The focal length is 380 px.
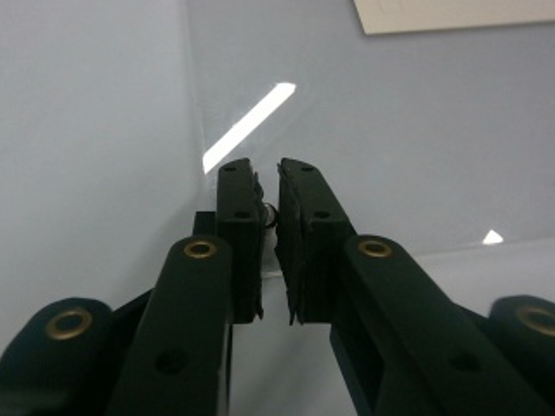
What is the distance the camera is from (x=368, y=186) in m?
0.120

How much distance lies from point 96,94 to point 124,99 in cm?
1.0

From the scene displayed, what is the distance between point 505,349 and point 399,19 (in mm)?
139

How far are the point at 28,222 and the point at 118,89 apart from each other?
56 millimetres

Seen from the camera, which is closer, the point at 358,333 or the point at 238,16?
the point at 358,333

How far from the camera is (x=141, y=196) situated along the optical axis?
11.6 cm

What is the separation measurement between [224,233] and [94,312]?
31mm

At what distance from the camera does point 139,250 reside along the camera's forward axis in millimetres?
110

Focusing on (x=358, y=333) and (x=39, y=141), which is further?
(x=39, y=141)

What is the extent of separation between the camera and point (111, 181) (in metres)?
0.117

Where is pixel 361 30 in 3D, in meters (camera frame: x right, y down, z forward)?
(0.034, -0.072, 0.155)

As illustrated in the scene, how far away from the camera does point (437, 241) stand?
0.125 m

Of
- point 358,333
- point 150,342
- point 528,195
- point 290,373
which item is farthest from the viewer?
point 528,195

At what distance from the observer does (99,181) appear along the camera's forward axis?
0.382ft

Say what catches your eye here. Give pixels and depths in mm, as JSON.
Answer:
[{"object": "small metal pin", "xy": [271, 214], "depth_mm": 109}]

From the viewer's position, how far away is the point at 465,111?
0.146m

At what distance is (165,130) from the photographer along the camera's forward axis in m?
0.127

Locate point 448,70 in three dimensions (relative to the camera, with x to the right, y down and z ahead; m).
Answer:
(0.066, -0.053, 0.152)
